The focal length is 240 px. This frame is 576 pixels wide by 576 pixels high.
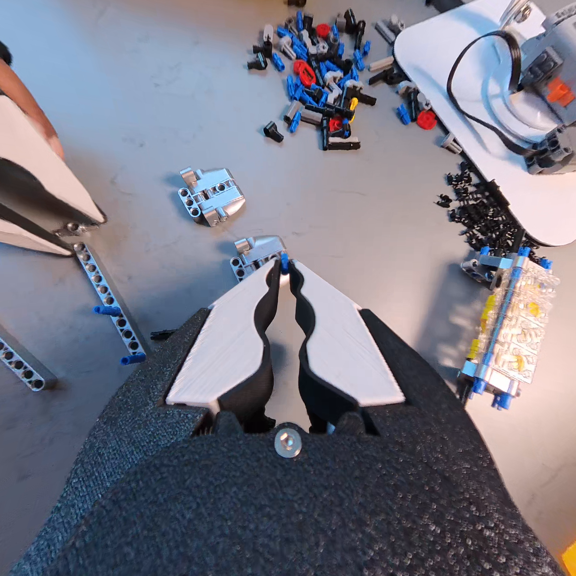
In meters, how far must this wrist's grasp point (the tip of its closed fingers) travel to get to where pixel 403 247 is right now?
0.092

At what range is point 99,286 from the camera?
0.151m

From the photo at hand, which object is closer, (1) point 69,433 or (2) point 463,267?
(1) point 69,433

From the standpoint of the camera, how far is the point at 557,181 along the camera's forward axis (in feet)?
0.650

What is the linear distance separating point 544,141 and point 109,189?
331mm

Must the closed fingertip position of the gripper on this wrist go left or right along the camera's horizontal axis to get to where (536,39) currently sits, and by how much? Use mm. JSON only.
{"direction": "right", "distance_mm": 203}

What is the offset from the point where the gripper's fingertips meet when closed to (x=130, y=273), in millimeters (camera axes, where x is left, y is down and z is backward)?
(104, 5, -7)

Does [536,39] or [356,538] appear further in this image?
[536,39]

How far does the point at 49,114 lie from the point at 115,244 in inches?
4.42

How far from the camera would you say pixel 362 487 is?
0.045m

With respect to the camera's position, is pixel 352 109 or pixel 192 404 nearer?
pixel 192 404

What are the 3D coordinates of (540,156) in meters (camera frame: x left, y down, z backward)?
(-0.197, -0.103, -0.189)

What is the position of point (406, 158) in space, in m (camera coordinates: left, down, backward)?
(-0.095, -0.105, -0.195)

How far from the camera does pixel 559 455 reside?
16.3 centimetres

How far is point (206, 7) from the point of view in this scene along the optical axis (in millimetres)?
205

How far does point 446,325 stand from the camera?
17.3cm

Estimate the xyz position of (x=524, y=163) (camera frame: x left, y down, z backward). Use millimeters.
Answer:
(-194, -102, -198)

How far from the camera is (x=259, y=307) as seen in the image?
0.097 m

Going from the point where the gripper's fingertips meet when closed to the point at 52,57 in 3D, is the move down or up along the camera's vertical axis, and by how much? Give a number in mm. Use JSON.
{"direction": "up", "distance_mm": 160}

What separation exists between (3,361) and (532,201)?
378 millimetres

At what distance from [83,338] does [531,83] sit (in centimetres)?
38.1

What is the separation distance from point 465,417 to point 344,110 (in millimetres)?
210

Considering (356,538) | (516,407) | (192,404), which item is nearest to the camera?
(356,538)

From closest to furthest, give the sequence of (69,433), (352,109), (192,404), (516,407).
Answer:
(192,404), (69,433), (516,407), (352,109)

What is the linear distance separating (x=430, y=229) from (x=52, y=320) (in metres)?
0.267

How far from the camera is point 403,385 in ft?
0.224

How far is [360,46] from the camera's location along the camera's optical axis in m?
0.208
